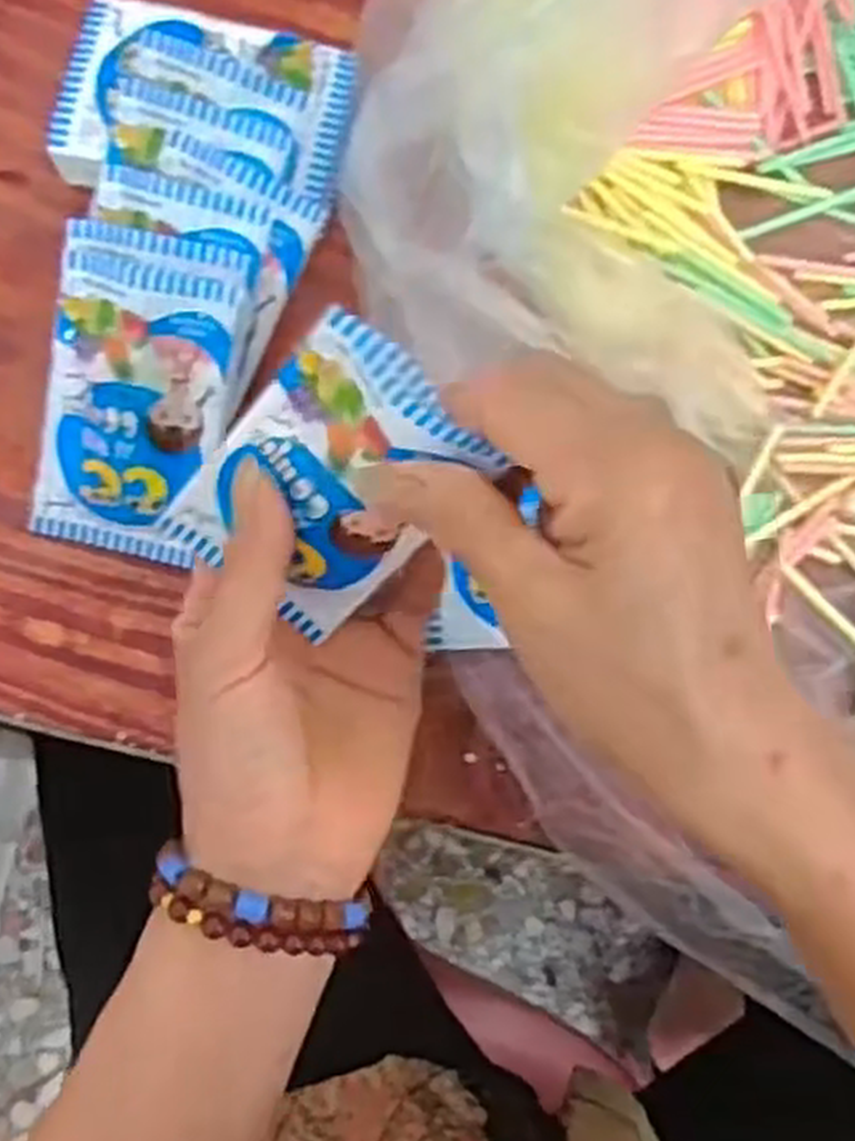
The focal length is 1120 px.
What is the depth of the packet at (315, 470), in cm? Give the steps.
Edges: (226, 435), (495, 647)
Actual span ≈ 9.9 cm
Span in the image = √((495 − 226)² + (647 − 435)²) = 342 px
Distance from the camera = focal length × actual span ÷ span in the image = 1120 × 9.9 ÷ 342 = 32.4 cm
